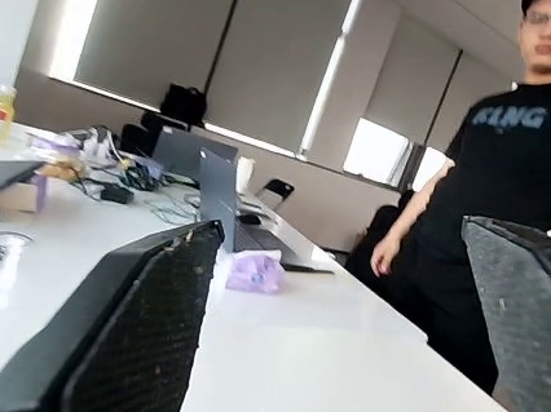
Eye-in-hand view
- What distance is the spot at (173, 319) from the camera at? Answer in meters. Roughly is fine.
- About 0.08 m
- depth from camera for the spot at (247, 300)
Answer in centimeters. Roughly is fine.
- About 78 cm
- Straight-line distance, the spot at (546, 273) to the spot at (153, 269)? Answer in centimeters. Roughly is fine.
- About 7 cm
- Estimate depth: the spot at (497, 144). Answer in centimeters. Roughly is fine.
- About 90 cm
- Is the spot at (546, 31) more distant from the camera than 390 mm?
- Yes
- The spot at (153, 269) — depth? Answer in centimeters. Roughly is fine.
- About 7 cm
